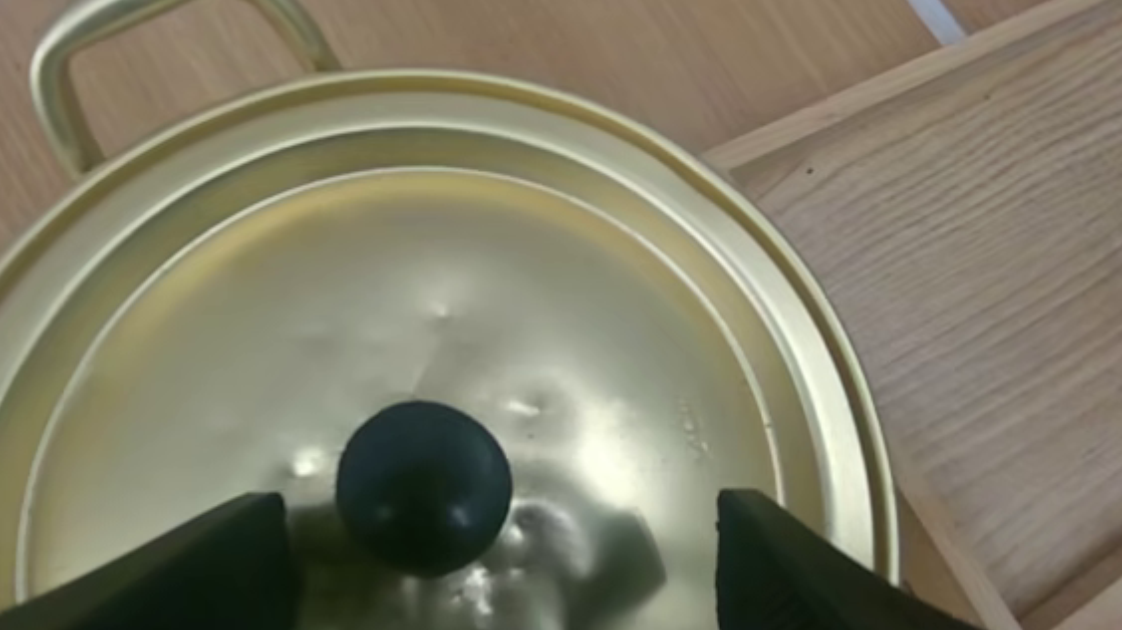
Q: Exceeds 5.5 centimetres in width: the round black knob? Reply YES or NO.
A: NO
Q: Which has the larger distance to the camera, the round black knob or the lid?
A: the lid
